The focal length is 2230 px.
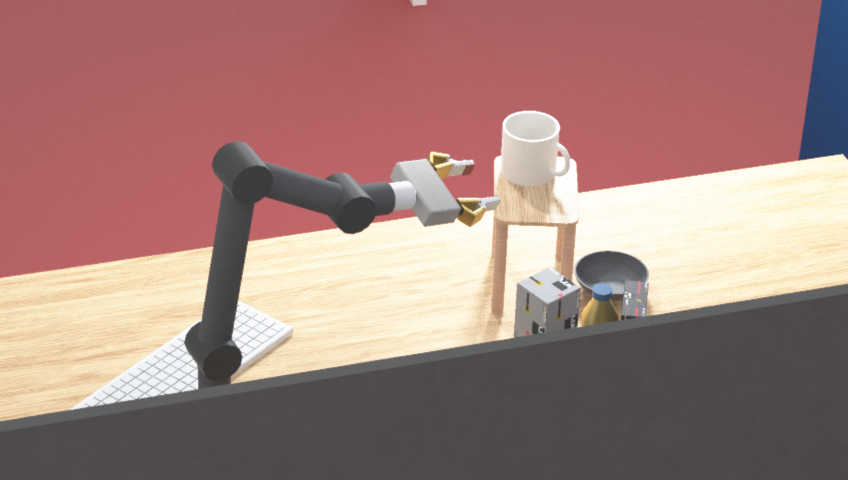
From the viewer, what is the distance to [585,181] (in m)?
5.68

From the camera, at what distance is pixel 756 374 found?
2.95 m

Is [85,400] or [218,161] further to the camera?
[85,400]

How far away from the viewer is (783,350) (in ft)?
9.64

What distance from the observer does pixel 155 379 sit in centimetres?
344.9

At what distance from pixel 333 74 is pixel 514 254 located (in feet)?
7.82

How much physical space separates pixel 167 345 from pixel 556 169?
69.3 cm

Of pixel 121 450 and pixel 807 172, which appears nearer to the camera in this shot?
pixel 121 450

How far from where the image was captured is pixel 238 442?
275.7cm

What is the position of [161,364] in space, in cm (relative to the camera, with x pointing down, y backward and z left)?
(19.4, -348.0, 41.0)

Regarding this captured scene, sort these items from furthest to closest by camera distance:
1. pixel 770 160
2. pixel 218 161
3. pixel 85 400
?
pixel 770 160 → pixel 85 400 → pixel 218 161

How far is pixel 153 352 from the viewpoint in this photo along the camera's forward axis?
350.9 cm

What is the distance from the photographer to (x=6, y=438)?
8.695 feet

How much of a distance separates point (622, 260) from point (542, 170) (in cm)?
24.7

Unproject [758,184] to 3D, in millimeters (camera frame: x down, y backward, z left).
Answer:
(-99, -3970, -596)

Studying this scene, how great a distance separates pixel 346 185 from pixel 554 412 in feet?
1.68

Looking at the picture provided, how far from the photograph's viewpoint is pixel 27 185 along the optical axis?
5.60 meters
